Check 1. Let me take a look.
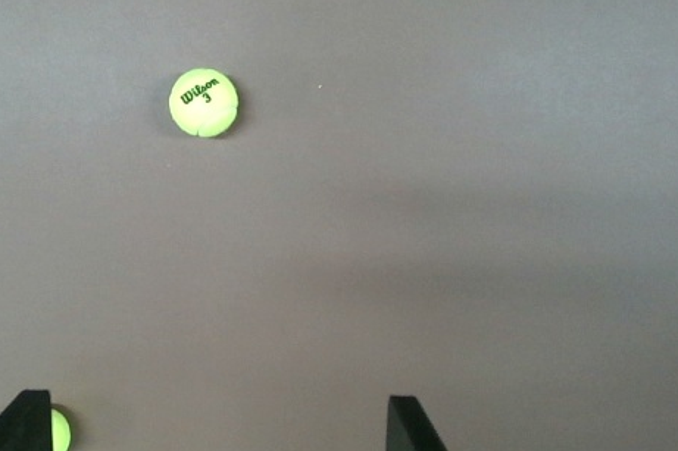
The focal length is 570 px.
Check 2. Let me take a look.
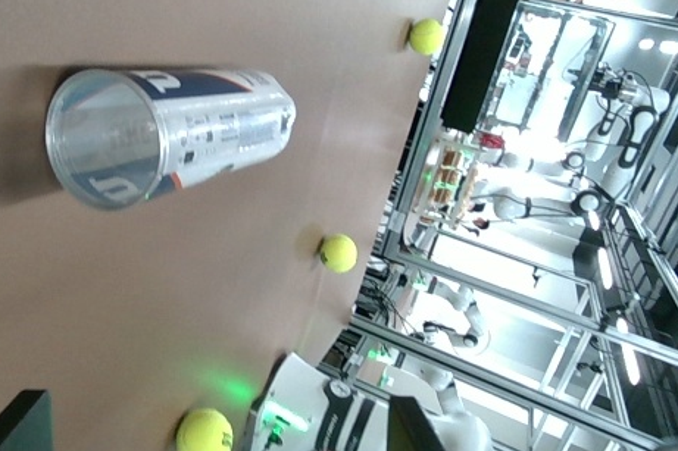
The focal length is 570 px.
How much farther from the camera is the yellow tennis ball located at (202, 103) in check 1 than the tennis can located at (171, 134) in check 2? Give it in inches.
9.7
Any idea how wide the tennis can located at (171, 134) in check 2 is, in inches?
3.0
